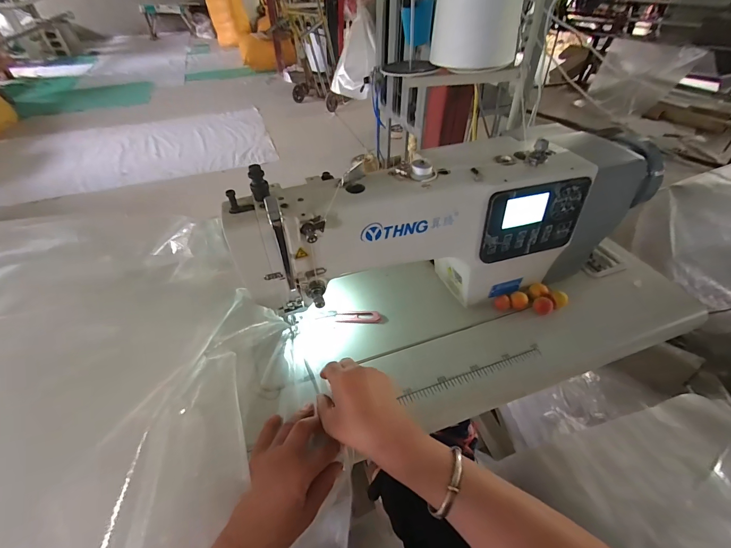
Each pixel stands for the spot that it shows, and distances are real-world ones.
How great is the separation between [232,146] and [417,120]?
5.067ft

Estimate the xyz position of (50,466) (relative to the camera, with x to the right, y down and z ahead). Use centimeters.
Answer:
(-26.4, 16.1, 27.8)

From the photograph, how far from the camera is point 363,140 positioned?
249.8 cm

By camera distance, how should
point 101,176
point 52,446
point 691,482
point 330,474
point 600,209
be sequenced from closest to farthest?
1. point 52,446
2. point 330,474
3. point 600,209
4. point 691,482
5. point 101,176

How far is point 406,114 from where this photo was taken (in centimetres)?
168.7

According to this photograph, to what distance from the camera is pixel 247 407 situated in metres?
0.424

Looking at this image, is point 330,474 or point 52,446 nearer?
point 52,446

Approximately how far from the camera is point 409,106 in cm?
163.8

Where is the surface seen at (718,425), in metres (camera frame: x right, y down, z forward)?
(0.748, 0.320, 0.702)

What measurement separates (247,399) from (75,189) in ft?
8.206

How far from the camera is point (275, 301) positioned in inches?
16.39

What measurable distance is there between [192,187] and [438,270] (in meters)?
1.671

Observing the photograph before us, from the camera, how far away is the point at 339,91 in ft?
7.759

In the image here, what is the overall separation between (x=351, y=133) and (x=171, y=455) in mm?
2668

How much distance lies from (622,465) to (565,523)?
0.474 metres

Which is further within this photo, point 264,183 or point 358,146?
point 358,146

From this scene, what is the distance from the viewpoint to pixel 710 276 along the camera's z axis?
3.602 feet

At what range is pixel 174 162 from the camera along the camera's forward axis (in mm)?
2450

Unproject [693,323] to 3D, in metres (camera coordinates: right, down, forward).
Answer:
(0.499, 0.075, 0.504)

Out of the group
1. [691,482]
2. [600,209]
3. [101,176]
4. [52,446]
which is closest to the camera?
[52,446]

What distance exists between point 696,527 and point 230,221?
873 millimetres

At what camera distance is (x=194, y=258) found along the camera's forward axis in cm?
50.2

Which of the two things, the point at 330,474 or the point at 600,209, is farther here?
the point at 600,209
